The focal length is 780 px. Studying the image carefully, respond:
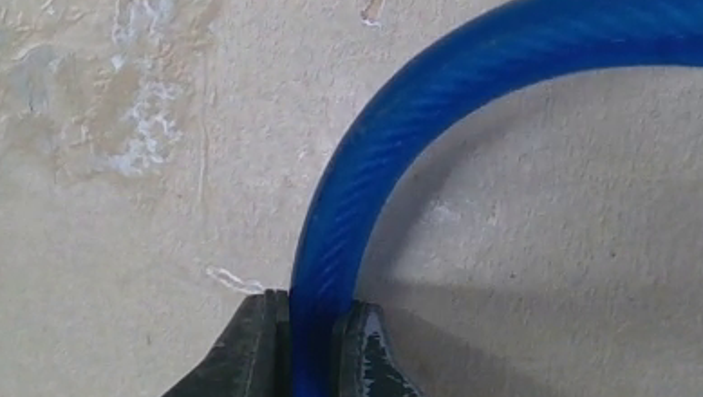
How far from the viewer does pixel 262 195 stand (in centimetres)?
15.9

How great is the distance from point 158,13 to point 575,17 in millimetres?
96

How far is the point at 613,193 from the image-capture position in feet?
0.442

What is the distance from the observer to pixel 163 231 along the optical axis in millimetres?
168

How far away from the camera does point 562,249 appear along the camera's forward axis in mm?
139

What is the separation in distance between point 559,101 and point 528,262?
0.029 meters

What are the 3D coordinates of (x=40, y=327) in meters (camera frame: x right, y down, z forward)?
(-0.073, 0.030, 0.183)

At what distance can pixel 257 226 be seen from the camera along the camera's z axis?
0.526 feet

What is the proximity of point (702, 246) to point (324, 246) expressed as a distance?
6.4 centimetres

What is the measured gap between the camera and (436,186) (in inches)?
5.75

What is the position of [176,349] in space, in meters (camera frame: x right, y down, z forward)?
(-0.038, 0.033, 0.169)

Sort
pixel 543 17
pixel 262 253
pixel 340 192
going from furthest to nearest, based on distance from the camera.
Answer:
1. pixel 262 253
2. pixel 340 192
3. pixel 543 17

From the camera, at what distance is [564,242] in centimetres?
13.9

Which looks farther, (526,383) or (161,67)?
(161,67)

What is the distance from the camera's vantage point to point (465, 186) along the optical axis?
0.473 feet

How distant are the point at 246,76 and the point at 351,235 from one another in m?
0.047

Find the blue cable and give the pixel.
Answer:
(669, 20)
